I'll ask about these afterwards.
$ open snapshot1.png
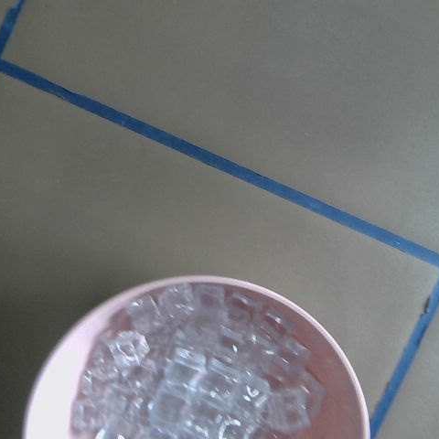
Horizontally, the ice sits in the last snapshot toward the left.
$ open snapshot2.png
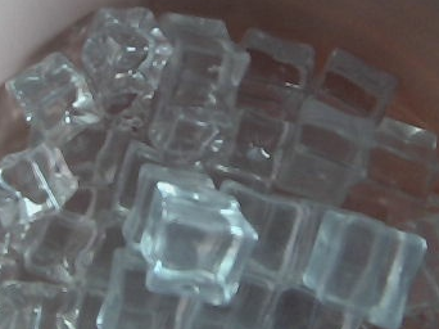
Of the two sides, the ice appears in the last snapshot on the right.
